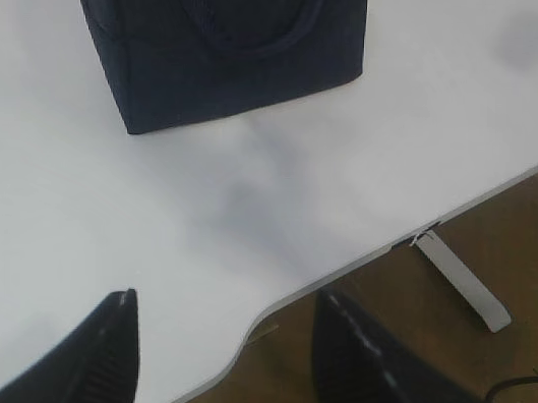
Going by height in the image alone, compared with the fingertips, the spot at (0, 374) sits lower.
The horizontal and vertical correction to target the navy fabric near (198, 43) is 20 mm left and 48 mm up.
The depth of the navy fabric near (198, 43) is 398 mm.
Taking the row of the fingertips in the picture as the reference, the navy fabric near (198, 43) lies above it.
